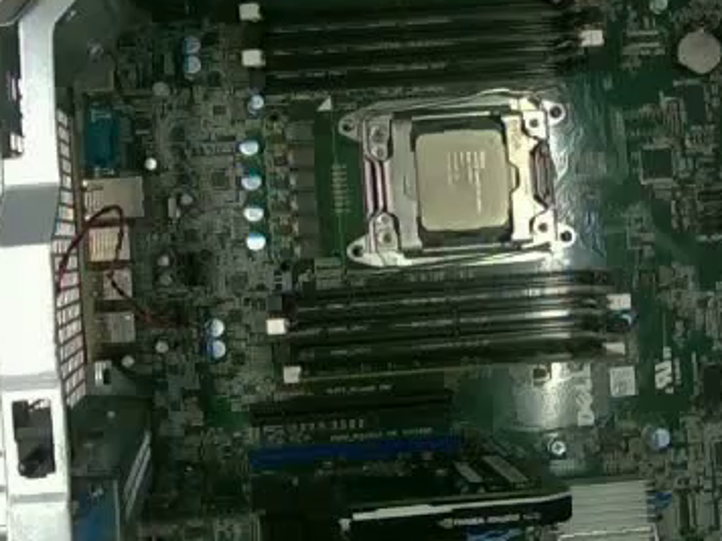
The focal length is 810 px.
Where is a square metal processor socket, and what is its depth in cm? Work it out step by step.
Position in the image: (463, 171)
Edges: (460, 129), (466, 231)
Size in pixels = sqrt((466 - 460)**2 + (231 - 129)**2) = 102 px
True size ~ 4.4 cm
Depth = focal length * true size / size in pixels = 810 * 4.4 / 102 = 34.9 cm
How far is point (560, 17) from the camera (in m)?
0.36
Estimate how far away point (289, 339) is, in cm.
34.7
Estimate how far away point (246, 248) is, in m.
0.36
